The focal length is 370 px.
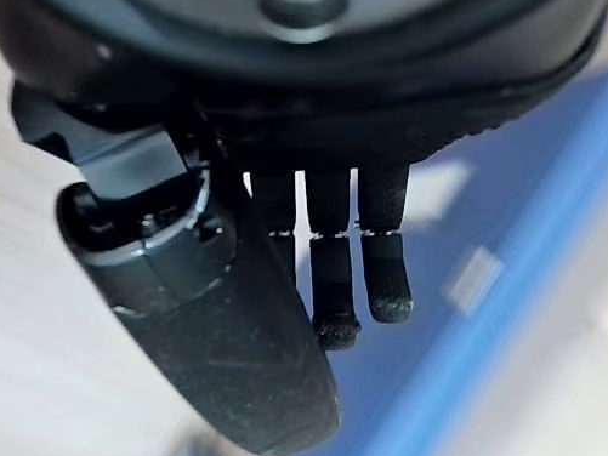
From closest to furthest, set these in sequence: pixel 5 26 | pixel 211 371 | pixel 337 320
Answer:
pixel 5 26 < pixel 211 371 < pixel 337 320

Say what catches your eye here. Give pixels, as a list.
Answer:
- blue folder [504, 273]

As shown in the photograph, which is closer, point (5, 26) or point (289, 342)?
point (5, 26)

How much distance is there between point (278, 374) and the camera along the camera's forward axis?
0.072 metres

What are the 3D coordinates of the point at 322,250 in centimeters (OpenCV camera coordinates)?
(0.7, 0.9, 14.3)

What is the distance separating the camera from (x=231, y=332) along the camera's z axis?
0.202 ft

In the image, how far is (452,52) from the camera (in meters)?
0.051

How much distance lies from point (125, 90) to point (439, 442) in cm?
23.1

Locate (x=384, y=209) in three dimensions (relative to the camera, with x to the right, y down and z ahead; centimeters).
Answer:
(3.0, -0.7, 14.2)

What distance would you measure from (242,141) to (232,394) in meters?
0.050

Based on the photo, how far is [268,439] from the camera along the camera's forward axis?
0.273 ft

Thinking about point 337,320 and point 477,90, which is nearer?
point 477,90

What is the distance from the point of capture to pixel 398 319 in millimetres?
132

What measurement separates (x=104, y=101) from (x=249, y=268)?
32mm

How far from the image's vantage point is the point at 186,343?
0.198ft

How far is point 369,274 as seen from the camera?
139mm

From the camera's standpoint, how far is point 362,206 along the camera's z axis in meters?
0.146
